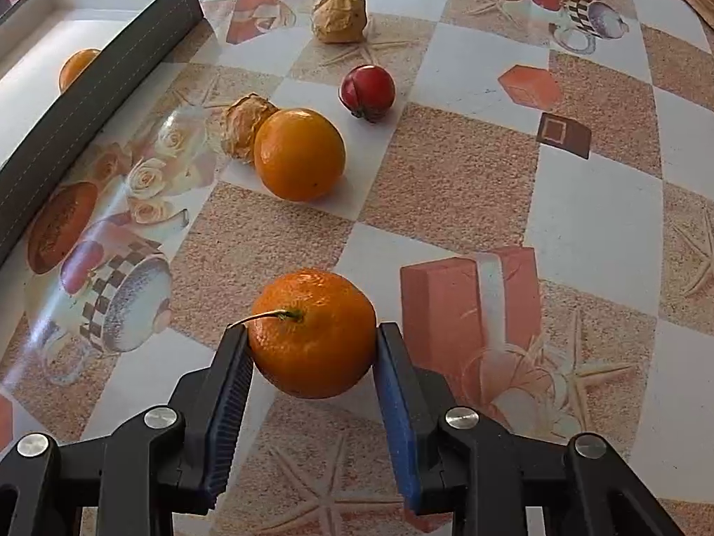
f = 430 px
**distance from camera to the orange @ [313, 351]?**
102 millimetres.

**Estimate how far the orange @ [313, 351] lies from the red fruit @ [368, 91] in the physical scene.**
113 millimetres.

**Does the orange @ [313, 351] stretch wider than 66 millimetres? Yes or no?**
No.

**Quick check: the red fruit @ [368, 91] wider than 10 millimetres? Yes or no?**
Yes.

